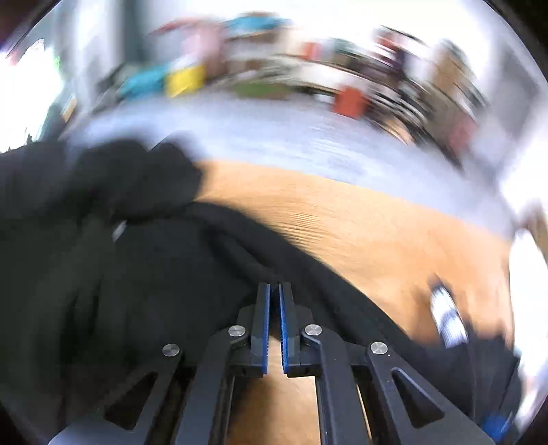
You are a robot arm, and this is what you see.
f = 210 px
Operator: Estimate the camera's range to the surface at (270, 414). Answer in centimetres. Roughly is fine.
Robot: 13
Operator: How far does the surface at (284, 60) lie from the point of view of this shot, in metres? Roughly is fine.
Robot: 1.46
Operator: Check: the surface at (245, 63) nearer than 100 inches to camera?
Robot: yes
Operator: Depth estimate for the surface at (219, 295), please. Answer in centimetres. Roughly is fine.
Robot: 16
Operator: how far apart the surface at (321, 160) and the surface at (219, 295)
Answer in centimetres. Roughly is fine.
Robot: 114
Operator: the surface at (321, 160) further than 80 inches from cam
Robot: no
